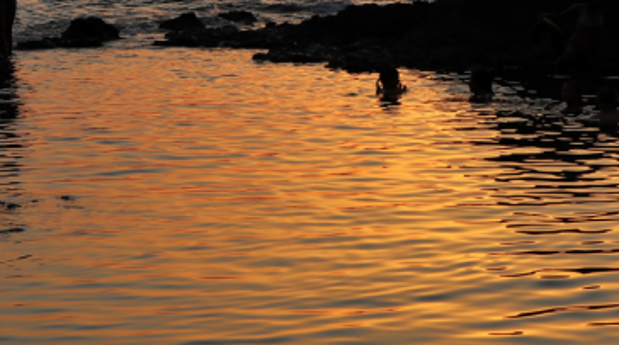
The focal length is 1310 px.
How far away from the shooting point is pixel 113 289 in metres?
9.79

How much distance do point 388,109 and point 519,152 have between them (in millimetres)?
4741

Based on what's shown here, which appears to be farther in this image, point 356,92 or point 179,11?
point 179,11

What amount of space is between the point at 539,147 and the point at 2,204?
7.13 m

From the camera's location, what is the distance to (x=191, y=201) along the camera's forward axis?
43.6 ft

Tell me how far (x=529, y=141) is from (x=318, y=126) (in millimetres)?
3202

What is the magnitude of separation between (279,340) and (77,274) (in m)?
2.48

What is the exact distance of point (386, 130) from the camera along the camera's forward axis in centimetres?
1861

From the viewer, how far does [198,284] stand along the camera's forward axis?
9894 millimetres

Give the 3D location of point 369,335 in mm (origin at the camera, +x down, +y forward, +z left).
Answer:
(1040, 8475, -390)

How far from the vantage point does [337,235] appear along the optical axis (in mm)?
11575

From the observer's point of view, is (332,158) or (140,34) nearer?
(332,158)

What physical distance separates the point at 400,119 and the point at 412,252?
9056 mm

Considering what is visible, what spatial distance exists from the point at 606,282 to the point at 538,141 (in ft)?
25.9

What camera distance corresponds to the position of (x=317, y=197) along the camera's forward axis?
43.9 feet

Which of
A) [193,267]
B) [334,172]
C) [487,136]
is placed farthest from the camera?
[487,136]

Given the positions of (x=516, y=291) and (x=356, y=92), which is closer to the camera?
(x=516, y=291)

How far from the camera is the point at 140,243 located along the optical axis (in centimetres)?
1131

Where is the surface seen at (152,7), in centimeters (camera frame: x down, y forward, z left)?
(-639, 5117, 606)

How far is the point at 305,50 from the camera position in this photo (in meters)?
31.5

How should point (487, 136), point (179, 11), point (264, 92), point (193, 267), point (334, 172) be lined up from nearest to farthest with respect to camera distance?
1. point (193, 267)
2. point (334, 172)
3. point (487, 136)
4. point (264, 92)
5. point (179, 11)

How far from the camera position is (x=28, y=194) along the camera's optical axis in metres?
13.7

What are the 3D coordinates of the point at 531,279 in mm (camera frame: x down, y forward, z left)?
(812, 9888, -1677)
